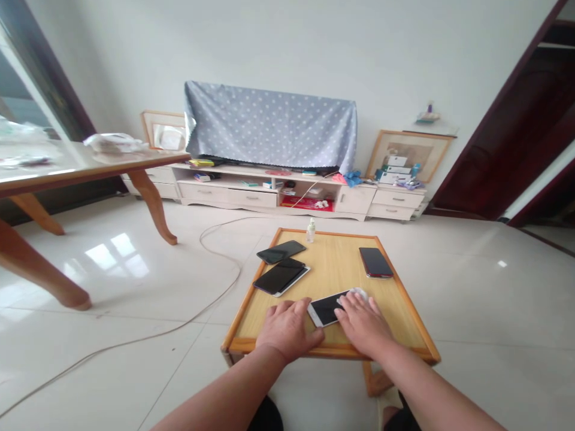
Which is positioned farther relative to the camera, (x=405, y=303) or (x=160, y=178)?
(x=160, y=178)

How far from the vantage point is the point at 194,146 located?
6.450 feet

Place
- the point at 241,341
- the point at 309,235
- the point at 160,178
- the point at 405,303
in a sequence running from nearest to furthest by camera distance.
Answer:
the point at 241,341 < the point at 405,303 < the point at 309,235 < the point at 160,178

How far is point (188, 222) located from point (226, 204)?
0.40 meters

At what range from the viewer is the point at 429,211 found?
2.02 meters

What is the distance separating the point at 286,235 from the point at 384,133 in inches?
70.27

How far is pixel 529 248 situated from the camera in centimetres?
159.7

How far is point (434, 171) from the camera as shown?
1832mm

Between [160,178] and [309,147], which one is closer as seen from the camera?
[309,147]

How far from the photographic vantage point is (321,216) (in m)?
1.95

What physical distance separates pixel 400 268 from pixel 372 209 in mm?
819

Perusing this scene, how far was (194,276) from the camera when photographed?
124.1 cm

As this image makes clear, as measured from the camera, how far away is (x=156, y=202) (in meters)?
1.27

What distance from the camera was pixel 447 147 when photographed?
5.482 ft

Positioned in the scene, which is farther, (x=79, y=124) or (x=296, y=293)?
(x=79, y=124)

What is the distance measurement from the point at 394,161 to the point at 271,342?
6.249 feet

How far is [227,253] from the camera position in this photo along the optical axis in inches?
54.06

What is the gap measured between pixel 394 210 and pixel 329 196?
0.72 meters

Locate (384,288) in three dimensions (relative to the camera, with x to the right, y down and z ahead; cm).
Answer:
(28.2, 27.9, 50.2)

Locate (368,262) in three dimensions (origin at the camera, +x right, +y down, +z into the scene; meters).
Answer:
(0.259, 0.201, 0.569)

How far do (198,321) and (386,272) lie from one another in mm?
880

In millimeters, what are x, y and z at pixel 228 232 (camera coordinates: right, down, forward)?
(-467, 185, 1679)

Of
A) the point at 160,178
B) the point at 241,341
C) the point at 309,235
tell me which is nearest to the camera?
the point at 241,341
